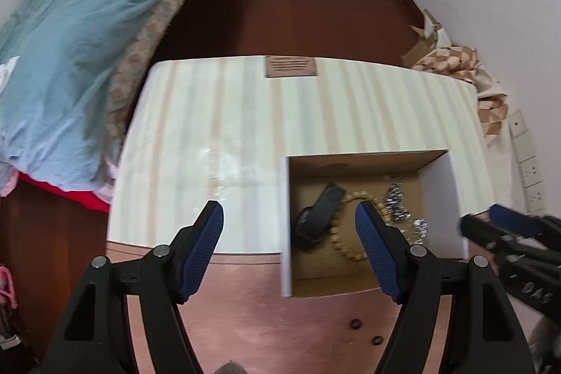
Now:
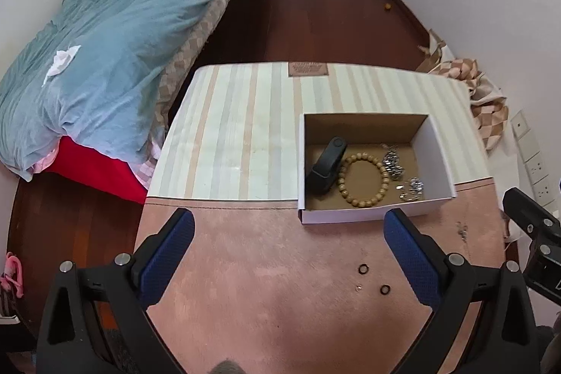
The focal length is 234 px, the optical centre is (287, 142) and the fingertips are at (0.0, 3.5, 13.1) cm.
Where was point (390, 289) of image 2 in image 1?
[382, 339]
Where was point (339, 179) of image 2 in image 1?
[331, 229]
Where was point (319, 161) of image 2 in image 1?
[309, 219]
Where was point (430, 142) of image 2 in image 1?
[445, 181]
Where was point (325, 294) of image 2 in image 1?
[314, 349]
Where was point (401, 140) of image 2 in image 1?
[407, 170]
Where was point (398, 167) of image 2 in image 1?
[402, 208]
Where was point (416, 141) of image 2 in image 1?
[425, 173]
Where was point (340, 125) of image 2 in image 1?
[335, 164]
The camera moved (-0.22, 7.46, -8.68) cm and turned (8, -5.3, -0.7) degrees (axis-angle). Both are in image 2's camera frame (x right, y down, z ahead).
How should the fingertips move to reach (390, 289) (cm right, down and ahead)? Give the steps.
In image 1: (382, 339)
Lens distortion: too large to triangulate
Depth: about 22.4 cm
Right of the camera: about 12.5 cm
Down from the camera: about 18.0 cm
From the fingertips = (right, down, depth) - fingertips = (12.5, 18.0, 22.4) - (0.0, 3.5, 13.1) = (12.5, 14.5, 9.3) cm
Between the fingers? no
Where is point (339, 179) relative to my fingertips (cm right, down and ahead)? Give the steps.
In image 1: (331, 229)
Lens distortion: small
Without the rotation = (331, 229) rotated by (-8, 5.3, 0.7) degrees = (356, 272)
Shift in y = 272 - 179 = 93 px
Pixels from centre = 272 - 142 = 130 px
Depth = (focal length * move down - pixels from centre * move ahead) / shift = (234 * 7.46 - 130 * (-8.68)) / 93 = (1745.64 - (-1128.4)) / 93 = 2874.04 / 93 = 30.9 cm
Right of the camera: about 7.1 cm
Down from the camera: about 5.2 cm
From the fingertips = (right, down, depth) - fingertips = (7.1, 5.2, 30.9) - (0.0, 3.5, 13.1) = (7.1, 1.7, 17.8) cm
Between the fingers? no
